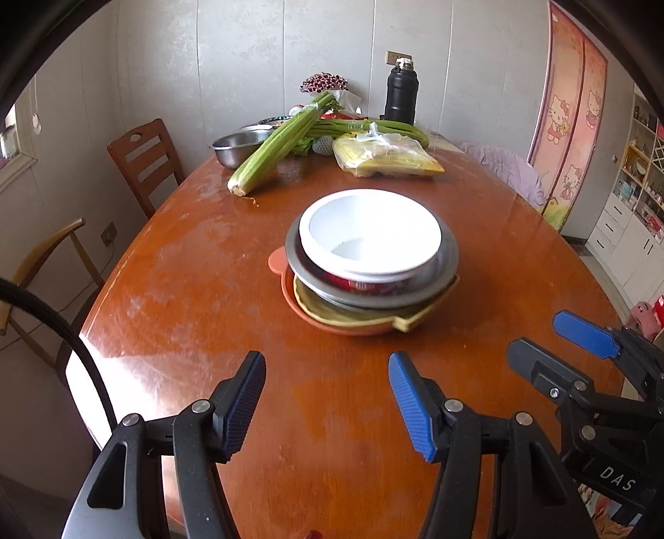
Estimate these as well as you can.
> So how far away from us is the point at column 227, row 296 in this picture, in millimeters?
248mm
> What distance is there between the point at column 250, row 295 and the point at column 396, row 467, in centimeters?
20.4cm
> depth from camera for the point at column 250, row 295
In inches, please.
9.8in
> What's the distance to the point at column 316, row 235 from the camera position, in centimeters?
19.4cm
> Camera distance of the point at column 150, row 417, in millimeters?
154mm
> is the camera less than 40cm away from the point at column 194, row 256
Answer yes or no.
yes
